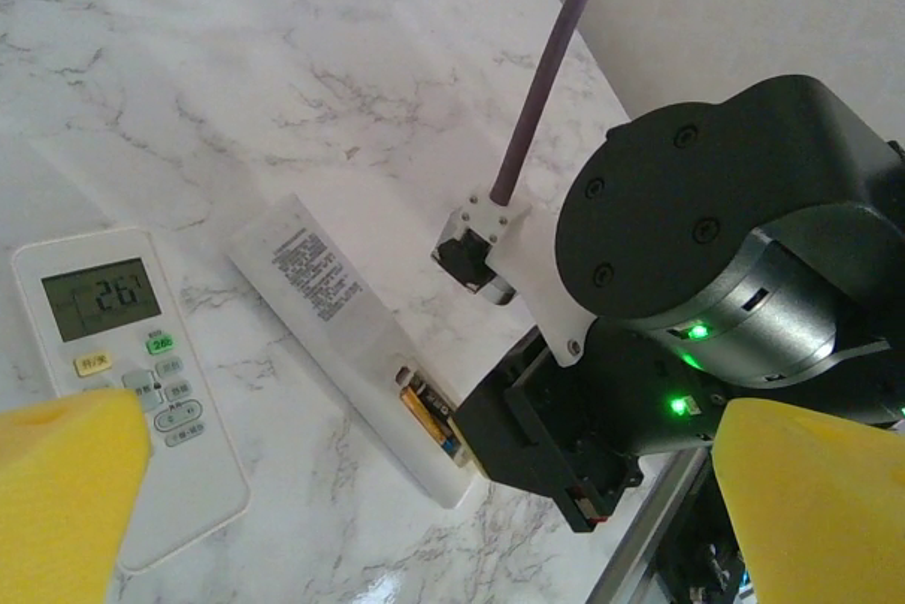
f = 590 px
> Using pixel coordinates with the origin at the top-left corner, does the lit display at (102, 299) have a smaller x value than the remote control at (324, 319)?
yes
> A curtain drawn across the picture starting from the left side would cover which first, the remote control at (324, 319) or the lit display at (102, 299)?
the lit display
